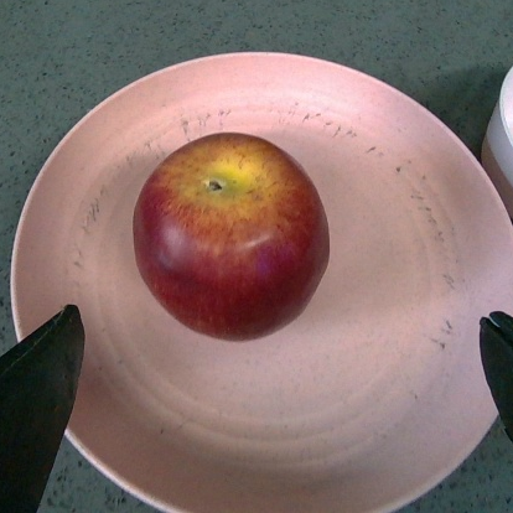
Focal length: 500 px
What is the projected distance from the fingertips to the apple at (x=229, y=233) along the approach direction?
6.4 centimetres

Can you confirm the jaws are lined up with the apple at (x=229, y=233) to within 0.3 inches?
No

